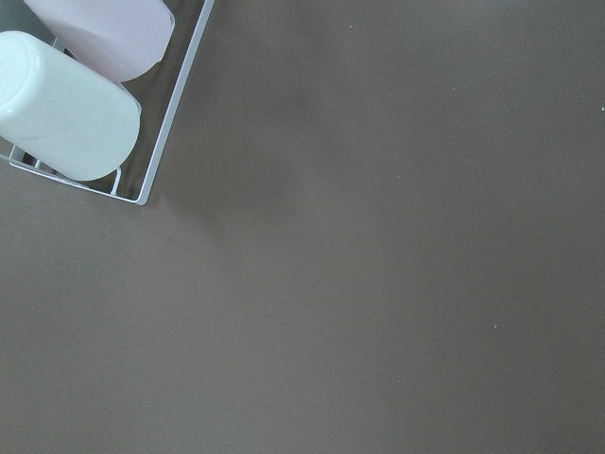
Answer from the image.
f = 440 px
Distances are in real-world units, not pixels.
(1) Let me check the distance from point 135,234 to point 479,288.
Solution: Roughly 30.1 cm.
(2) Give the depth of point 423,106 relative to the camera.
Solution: Approximately 38.5 cm.
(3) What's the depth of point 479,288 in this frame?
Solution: Maybe 36.2 cm.
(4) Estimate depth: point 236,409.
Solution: 36.9 cm, roughly.
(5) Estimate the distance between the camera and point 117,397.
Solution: It's roughly 37.9 cm from the lens.
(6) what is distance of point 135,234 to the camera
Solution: About 39.5 cm.
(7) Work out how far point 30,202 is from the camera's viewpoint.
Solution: Looks like 40.8 cm.
